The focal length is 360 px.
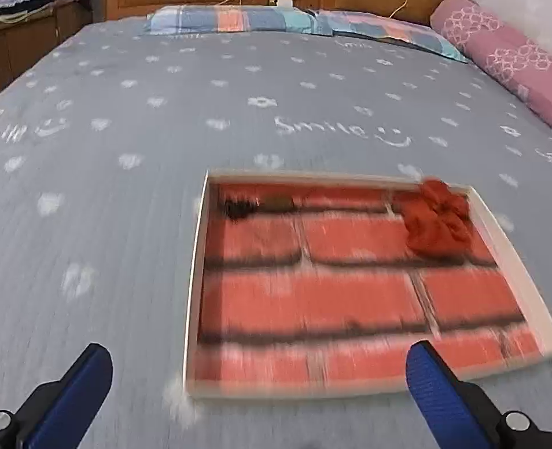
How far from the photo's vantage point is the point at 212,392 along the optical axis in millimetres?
198

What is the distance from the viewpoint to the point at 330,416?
221 millimetres

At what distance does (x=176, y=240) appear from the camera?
338 mm

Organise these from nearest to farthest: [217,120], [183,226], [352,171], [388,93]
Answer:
[183,226]
[352,171]
[217,120]
[388,93]

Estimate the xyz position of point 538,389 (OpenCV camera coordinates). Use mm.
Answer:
(242, 143, 234)

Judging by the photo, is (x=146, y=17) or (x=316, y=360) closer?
(x=316, y=360)

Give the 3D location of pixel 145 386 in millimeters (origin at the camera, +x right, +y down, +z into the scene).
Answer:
(-92, 114, 223)

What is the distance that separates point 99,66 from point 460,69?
3.857 feet

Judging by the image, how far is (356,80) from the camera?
790 mm

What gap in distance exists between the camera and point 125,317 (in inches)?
10.40

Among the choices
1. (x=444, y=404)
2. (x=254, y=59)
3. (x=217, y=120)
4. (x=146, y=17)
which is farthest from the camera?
(x=146, y=17)

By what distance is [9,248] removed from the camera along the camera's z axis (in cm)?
30.1

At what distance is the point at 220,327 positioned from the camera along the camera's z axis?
26.7 centimetres

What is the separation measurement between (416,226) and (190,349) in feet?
0.820

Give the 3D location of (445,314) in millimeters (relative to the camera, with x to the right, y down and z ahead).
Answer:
(155, 79, 293)

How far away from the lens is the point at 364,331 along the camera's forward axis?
27.5cm

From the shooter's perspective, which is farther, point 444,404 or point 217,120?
point 217,120

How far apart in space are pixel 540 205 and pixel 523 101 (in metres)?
0.725

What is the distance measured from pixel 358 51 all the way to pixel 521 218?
2.708 ft

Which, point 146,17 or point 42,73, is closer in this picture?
point 42,73

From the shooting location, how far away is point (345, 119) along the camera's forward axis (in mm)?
595

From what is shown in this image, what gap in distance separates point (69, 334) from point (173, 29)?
45.78 inches

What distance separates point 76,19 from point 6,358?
64.56 inches
